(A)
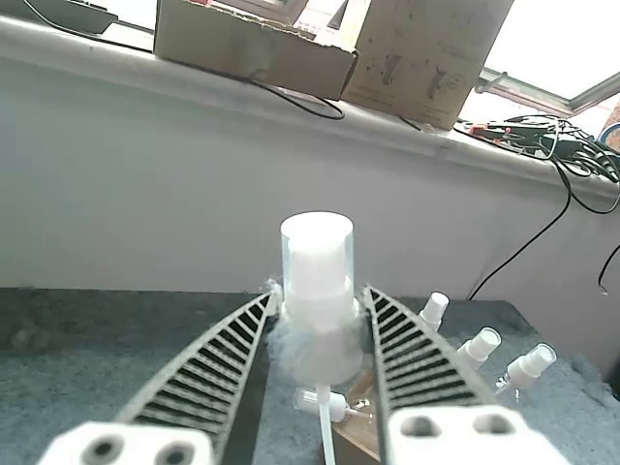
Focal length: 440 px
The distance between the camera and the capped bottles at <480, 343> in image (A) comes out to 37.7cm.
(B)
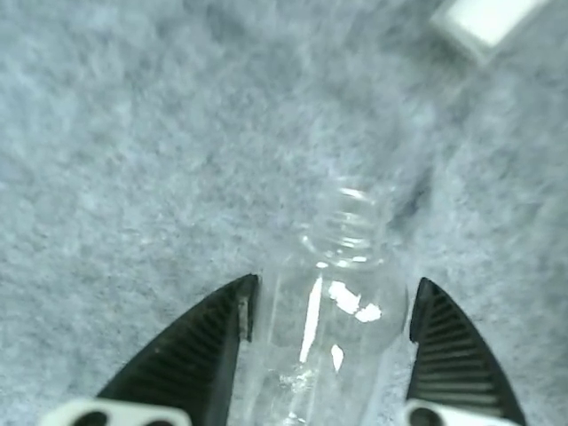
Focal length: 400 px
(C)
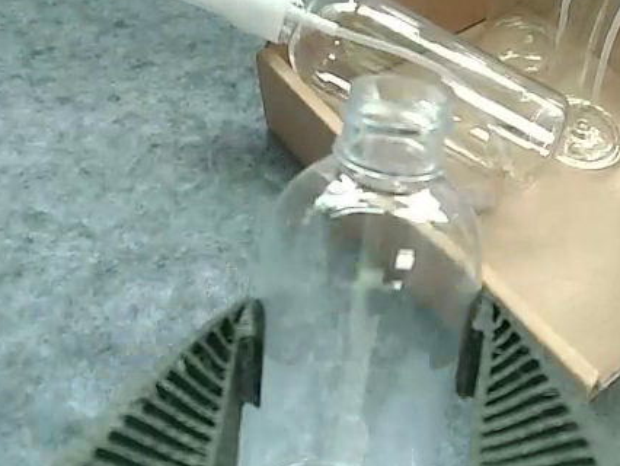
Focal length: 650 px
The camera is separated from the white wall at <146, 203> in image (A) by 48.1cm.
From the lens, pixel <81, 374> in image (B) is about 15.2cm away.
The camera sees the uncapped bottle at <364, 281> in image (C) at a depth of 11.6cm.
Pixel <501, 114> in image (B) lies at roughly 11.1cm from the camera.
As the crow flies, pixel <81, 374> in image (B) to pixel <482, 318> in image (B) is 14.8cm.
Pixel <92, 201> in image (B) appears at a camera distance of 12.4cm.
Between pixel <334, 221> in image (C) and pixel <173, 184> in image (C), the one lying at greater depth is pixel <173, 184> in image (C).
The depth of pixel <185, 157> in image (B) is 11.8cm.
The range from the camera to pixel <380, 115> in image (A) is 51.3cm.
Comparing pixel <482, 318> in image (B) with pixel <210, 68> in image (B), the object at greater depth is pixel <482, 318> in image (B).
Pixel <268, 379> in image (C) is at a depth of 13.0cm.
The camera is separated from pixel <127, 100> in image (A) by 42.5cm.
